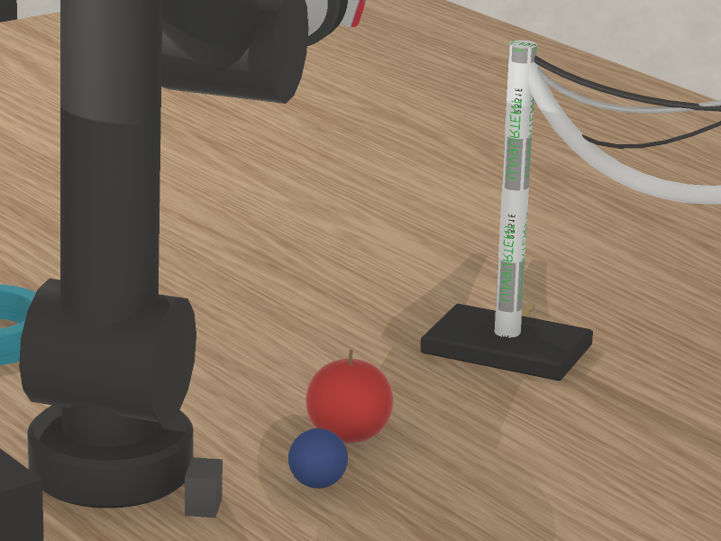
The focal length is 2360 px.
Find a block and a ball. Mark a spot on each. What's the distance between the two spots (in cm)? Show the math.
Block: at (203, 487), depth ≈ 152.5 cm
Ball: at (317, 458), depth ≈ 155.1 cm
Offset in the image plane ≈ 7.5 cm
Depth offset = 155.1 − 152.5 = 2.6 cm
Total distance = √(offset in the image plane² + depth offset²) = √(7.5² + 2.6²) = 7.9 cm
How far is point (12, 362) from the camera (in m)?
1.74
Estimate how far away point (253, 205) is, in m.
2.06
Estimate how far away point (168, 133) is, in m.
2.22
